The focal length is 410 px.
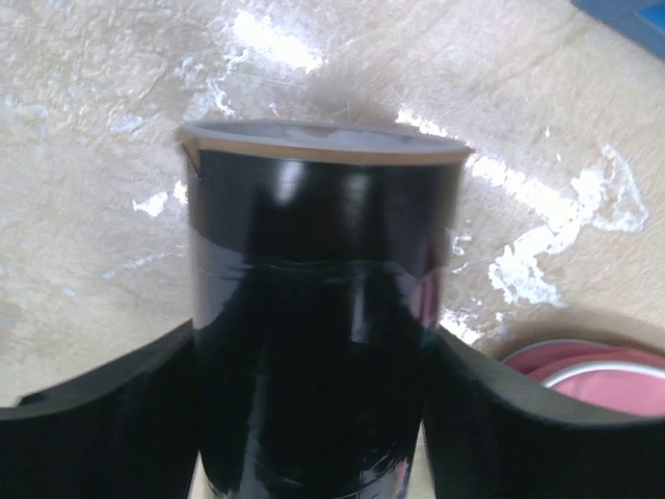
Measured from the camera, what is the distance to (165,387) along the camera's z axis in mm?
79

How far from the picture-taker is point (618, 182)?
0.432 feet

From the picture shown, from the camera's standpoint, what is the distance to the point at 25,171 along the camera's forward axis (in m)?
0.138

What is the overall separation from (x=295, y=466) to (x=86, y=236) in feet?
0.373

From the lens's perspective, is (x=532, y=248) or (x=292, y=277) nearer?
(x=292, y=277)

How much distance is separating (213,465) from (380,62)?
11.8 centimetres

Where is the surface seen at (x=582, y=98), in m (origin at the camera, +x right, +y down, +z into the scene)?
(0.075, -0.048, 0.124)

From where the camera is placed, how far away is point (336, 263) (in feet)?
0.238

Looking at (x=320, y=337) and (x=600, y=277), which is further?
(x=600, y=277)

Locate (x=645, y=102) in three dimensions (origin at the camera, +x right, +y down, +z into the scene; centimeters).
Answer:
(9.4, -4.6, 12.3)

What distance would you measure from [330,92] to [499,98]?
5.2 cm

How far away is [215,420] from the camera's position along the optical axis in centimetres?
9.4

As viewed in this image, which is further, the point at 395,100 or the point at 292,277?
the point at 395,100

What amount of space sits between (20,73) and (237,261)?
114mm

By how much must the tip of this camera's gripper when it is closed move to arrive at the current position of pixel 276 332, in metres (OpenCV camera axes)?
(-0.004, -0.009, -0.071)

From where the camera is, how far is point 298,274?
72 millimetres

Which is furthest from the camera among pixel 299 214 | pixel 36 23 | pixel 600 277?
pixel 600 277

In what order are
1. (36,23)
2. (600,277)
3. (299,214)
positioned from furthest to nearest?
(600,277) > (36,23) > (299,214)

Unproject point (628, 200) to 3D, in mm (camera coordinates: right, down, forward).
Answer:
(96, -18, 134)

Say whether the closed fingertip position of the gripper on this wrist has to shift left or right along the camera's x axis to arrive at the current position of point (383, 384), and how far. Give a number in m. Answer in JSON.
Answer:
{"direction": "right", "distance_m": 0.018}

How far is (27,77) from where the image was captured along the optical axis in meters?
0.128

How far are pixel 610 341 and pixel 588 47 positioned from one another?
0.104 meters

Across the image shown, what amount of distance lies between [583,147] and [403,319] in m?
0.092

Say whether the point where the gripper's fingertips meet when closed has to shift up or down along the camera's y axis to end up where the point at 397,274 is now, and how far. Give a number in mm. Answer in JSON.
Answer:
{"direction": "up", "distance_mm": 20}

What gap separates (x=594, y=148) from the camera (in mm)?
128

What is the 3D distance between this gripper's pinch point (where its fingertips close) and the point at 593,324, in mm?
103

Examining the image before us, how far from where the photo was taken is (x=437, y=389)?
8.1 cm
